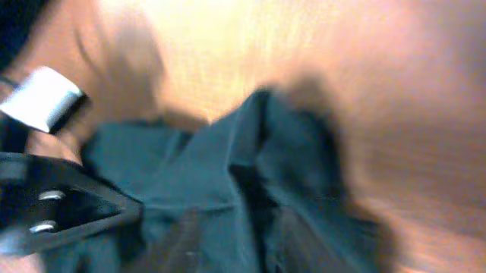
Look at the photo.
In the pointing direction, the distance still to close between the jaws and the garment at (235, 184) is 0.078 metres.
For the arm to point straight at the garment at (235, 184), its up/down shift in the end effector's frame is 0.037 metres down.
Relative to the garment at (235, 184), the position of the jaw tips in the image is lower.
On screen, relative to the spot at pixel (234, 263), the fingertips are higher.
